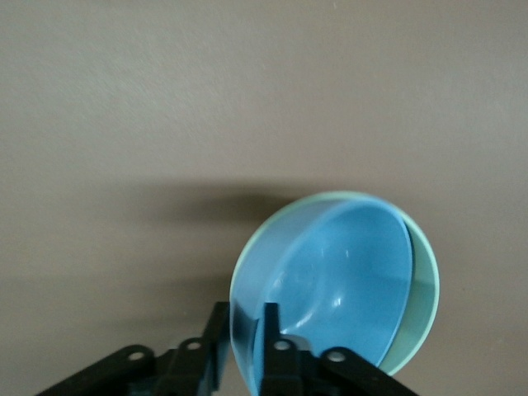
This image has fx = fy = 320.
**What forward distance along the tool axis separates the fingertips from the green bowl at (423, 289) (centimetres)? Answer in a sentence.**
For the fingertips to be even with the green bowl at (423, 289), the arm must advance 5.0 centimetres.

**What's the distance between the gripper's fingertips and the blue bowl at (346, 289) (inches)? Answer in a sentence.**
The Euclidean distance from the gripper fingertips to the blue bowl at (346, 289) is 3.2 inches.

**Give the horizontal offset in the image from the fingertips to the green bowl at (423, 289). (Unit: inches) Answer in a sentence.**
The side-to-side move that centers the gripper on the green bowl at (423, 289) is 4.6 inches to the right.

